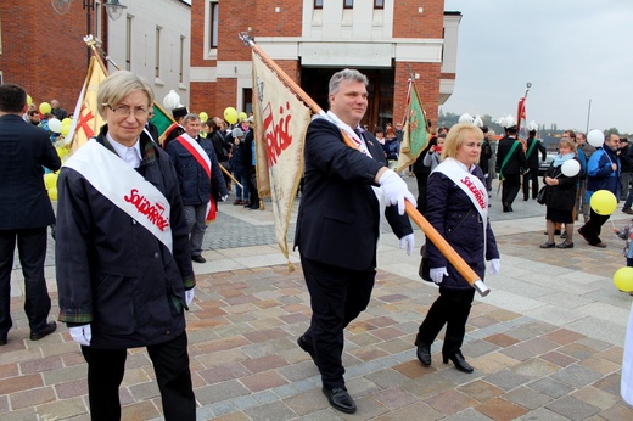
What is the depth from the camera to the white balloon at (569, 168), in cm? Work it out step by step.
Opposite edges: (560, 168), (580, 168)
Real size across the line of sight ≈ 31.8 cm
Apparent size = 580 − 560 = 20 px
Focal length ≈ 550 px
Depth = focal length × real size / apparent size = 550 × 31.8 / 20 = 874.5 cm
